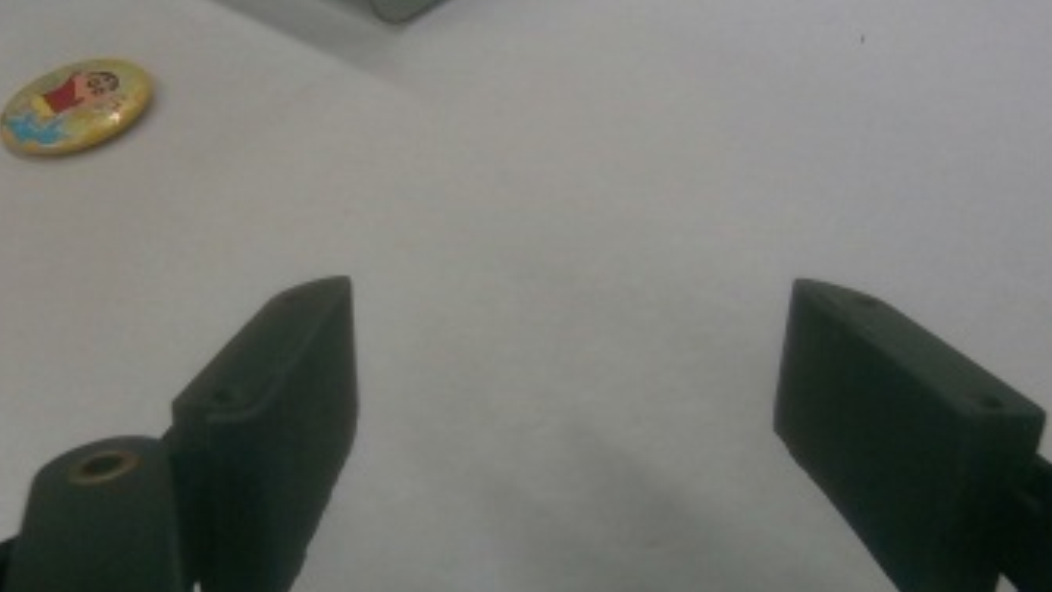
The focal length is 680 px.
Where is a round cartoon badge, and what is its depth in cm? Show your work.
Pixel: (79, 104)
Opposite edges: (0, 132), (148, 83)
Apparent span = sqrt((148 - 0)^2 + (132 - 83)^2) = 156 px
Real span: about 4.3 cm
Depth = focal length * real span / apparent span = 680 * 4.3 / 156 = 18.7 cm
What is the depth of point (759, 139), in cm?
19.5
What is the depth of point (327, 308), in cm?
8.5
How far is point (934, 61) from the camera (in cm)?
21.7
